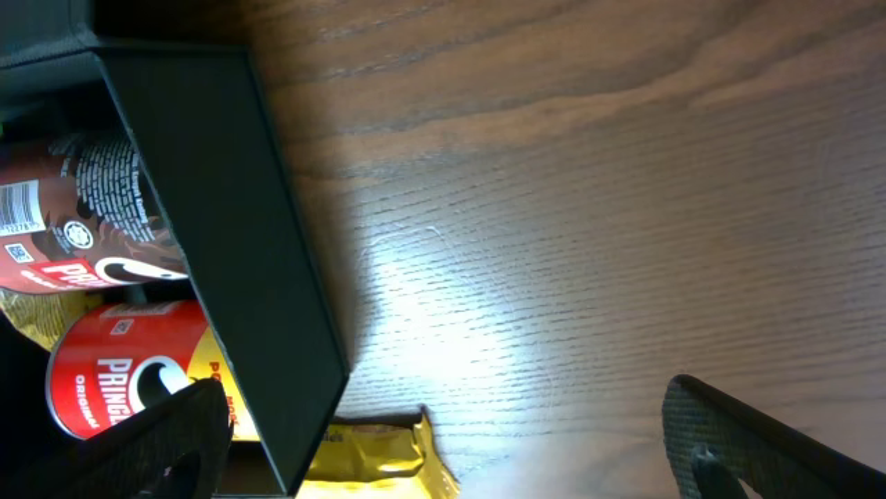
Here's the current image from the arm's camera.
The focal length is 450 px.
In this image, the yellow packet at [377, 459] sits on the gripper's left.
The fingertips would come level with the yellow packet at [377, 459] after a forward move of 110 mm.
